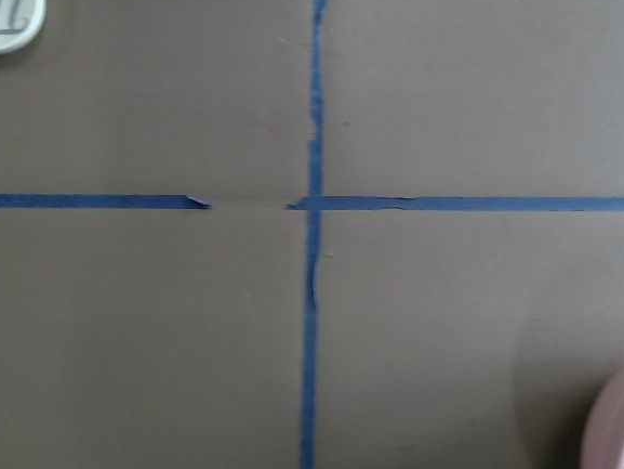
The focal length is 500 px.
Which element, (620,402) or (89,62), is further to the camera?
(89,62)

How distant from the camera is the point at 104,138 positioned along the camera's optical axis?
355mm

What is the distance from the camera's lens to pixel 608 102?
36.3 centimetres

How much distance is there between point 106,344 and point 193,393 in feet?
0.226

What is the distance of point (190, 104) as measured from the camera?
0.357 m

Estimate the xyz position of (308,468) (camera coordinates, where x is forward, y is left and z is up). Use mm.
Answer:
(349, 2, -162)

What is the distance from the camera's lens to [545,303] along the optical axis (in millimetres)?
357

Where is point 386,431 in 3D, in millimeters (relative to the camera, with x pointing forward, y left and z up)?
(351, -52, -137)

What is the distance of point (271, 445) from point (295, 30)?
294 mm

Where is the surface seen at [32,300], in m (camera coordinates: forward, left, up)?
(0.350, 0.194, -0.046)

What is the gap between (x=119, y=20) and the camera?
35.8 centimetres

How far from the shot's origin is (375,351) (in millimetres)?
353

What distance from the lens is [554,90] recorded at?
0.363 metres

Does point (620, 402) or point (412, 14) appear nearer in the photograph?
point (620, 402)

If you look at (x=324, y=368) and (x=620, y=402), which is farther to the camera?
(x=324, y=368)

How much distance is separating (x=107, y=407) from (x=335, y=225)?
202 mm

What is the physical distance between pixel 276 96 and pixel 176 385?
21.4cm

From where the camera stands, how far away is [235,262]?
1.159 ft

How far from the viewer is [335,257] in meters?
0.355

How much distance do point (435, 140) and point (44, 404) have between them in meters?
0.330

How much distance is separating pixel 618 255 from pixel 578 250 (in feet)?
0.098
